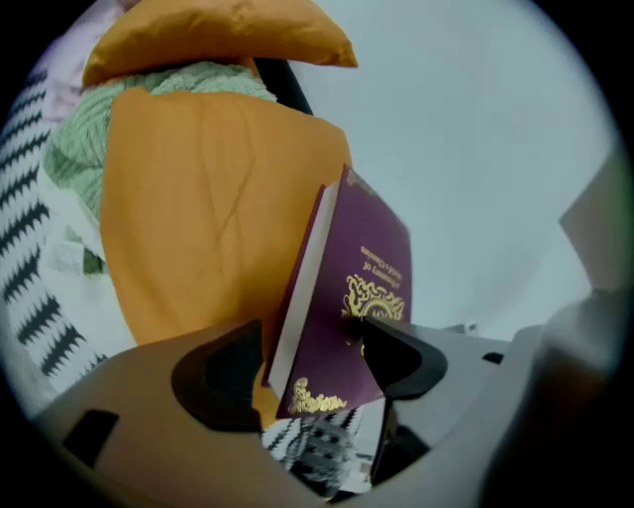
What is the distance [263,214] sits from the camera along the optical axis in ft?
0.46

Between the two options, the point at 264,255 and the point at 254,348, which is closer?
the point at 254,348

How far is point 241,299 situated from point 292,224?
0.09 metres

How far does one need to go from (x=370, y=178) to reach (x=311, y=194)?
249 millimetres

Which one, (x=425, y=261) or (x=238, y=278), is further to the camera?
(x=425, y=261)

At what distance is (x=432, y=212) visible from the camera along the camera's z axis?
1.063ft

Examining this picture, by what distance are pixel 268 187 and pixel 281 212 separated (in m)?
0.03

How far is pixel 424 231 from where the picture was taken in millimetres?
350

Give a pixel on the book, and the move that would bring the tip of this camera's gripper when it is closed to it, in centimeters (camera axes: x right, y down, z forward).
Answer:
[360,283], offset (3.1, -2.6, 1.2)

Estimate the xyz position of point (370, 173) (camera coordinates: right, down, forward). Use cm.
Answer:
(14.1, -19.4, 33.6)

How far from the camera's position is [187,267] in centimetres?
9.7

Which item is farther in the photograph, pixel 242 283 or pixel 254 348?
pixel 242 283

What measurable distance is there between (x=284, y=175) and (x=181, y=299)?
0.507 ft

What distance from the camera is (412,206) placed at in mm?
336

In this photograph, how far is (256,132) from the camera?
0.13m

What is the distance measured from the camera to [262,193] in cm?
13.8

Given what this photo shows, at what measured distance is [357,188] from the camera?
0.12 meters

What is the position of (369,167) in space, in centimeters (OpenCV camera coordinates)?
(13.5, -20.8, 33.2)
